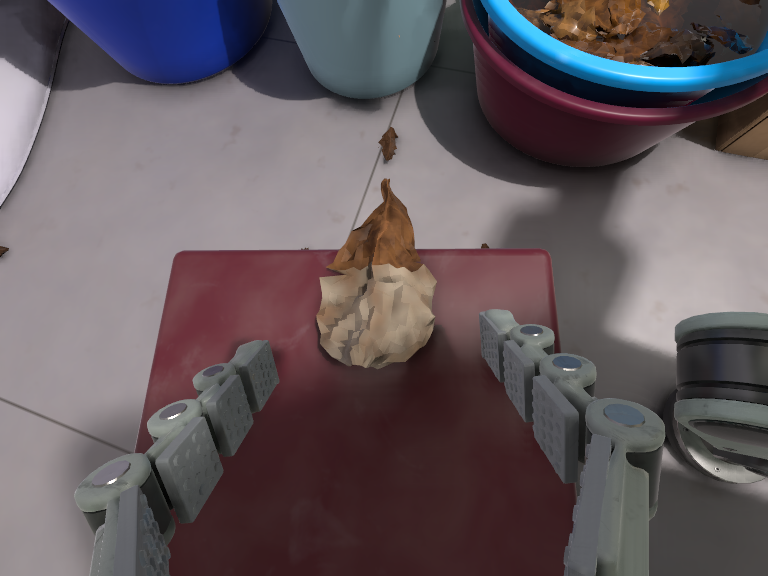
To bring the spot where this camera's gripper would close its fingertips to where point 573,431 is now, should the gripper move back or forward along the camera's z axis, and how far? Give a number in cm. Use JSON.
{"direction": "back", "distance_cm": 6.4}

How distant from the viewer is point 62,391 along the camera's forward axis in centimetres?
40.2

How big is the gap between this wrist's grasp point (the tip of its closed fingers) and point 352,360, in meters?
0.016

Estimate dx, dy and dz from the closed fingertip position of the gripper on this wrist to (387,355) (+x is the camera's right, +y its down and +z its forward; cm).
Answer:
(0.6, 0.3, 1.7)

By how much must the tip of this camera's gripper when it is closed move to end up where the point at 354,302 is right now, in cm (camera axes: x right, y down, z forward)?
(-1.4, -2.1, 5.7)

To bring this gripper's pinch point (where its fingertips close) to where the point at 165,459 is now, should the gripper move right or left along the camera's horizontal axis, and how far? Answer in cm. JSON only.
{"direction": "left", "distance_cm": 5.3}

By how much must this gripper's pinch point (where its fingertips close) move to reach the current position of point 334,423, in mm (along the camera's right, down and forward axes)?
(-25, 49, 49)

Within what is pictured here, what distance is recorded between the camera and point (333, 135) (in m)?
0.464

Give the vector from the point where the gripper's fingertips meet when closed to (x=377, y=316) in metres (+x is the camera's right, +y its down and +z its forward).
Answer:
(0.000, -0.015, 0.035)

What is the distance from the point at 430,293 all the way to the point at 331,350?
0.069m

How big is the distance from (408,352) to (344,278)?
0.234ft

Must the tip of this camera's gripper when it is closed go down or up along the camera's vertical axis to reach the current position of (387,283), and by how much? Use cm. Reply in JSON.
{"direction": "up", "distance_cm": 3.3}

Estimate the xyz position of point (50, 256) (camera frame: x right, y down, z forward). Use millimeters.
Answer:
(-452, -43, 453)

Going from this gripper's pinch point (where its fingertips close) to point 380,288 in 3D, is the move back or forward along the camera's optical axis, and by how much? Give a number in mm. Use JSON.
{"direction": "forward", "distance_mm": 45}

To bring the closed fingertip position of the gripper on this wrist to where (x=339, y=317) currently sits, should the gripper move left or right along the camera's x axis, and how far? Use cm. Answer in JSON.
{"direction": "left", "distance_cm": 2.3}

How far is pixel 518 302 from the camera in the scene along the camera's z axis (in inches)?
8.03

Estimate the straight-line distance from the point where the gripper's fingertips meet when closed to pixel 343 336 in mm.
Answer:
43

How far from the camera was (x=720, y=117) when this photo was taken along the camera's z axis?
41.6 centimetres

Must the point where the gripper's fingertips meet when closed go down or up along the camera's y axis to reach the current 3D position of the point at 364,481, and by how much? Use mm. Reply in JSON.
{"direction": "down", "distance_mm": 77}

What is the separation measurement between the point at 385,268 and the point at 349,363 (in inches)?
2.46
